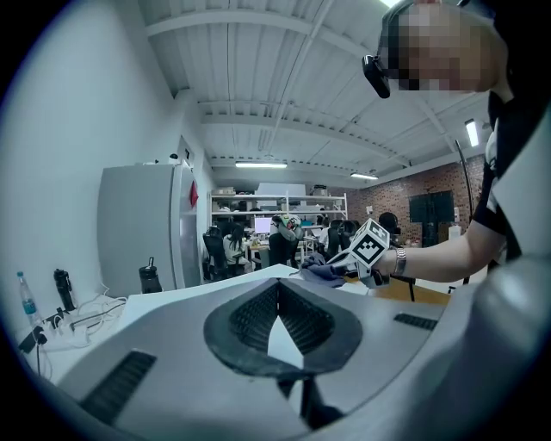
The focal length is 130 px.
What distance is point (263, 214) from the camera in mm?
3247

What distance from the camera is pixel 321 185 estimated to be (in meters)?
3.718

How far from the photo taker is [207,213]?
2931 millimetres

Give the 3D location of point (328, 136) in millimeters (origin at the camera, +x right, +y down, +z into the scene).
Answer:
(977, -1498, 2138)

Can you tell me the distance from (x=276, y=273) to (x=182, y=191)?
628mm

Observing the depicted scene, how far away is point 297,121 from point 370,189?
406.5 cm

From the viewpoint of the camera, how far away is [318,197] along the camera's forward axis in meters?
3.583

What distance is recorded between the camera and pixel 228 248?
211.9 cm

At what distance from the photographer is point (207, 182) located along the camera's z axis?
9.533 ft

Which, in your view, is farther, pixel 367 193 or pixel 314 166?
pixel 367 193

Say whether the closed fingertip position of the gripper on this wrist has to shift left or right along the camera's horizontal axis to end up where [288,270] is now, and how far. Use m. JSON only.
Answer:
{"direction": "right", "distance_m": 0.031}

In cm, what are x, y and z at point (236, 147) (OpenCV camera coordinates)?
(-94.8, -160.9, 279.3)

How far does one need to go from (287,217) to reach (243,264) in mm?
1370

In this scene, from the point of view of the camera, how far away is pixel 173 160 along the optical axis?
0.697m

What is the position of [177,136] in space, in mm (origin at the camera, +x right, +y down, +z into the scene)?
(-1054, -849, 1062)

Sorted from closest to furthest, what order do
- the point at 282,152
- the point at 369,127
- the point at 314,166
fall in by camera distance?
the point at 369,127, the point at 282,152, the point at 314,166

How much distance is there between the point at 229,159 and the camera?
326.7 centimetres

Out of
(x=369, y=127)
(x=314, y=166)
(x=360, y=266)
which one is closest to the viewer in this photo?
(x=360, y=266)

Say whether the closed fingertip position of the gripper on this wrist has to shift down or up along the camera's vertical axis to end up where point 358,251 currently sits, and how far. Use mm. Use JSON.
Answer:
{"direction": "down", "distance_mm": 27}

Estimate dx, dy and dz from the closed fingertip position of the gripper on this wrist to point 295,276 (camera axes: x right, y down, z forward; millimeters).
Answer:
(47, 119, 241)

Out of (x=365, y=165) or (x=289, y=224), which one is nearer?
(x=289, y=224)

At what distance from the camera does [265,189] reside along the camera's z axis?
12.804 feet

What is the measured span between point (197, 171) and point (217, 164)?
5.437ft

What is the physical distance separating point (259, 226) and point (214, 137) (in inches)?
84.28

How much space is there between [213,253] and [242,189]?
261.4cm

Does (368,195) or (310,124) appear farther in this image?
(368,195)

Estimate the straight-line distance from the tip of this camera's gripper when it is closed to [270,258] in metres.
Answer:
1.550
